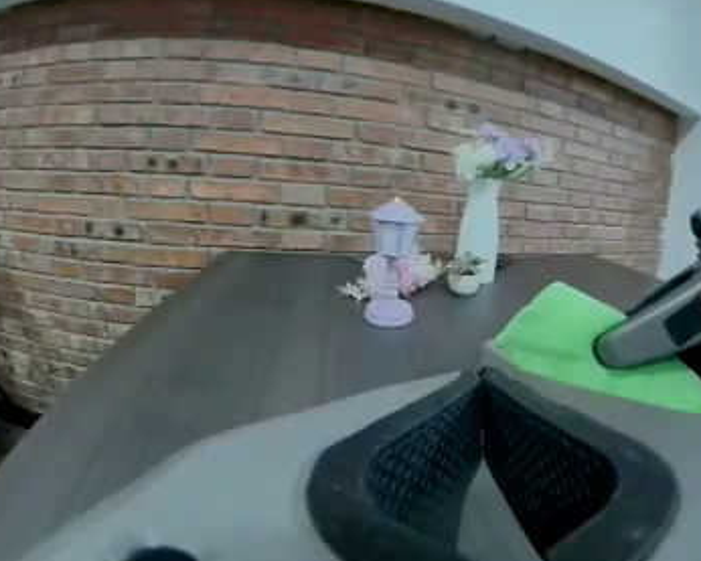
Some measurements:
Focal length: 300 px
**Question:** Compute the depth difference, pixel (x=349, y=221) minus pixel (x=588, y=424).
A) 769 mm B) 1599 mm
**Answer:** A)

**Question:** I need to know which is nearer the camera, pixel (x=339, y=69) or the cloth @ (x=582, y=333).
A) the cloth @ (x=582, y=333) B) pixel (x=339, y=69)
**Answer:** A)

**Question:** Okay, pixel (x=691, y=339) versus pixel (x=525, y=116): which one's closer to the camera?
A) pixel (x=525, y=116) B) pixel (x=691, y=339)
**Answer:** B)

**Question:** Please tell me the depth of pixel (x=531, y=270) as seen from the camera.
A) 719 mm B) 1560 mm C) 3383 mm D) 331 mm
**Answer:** A)

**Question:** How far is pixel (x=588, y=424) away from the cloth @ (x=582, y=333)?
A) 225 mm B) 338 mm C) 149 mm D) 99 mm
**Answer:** C)

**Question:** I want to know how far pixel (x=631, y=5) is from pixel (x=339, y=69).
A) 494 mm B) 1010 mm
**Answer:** B)

